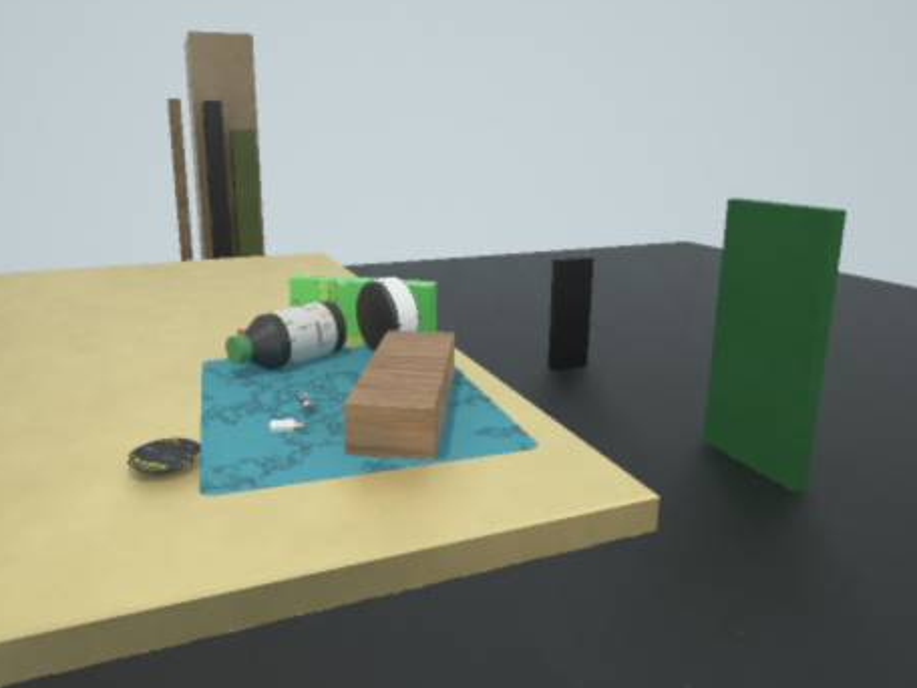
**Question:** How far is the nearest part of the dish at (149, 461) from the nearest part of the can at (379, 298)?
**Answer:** 26.3 cm

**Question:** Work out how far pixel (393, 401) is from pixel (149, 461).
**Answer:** 19.2 cm

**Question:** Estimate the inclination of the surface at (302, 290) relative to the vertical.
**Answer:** 0°

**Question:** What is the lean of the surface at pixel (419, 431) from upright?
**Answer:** 0°

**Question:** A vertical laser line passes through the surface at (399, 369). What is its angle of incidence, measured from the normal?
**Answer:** 0°

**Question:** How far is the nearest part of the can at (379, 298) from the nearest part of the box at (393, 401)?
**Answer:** 2.2 cm

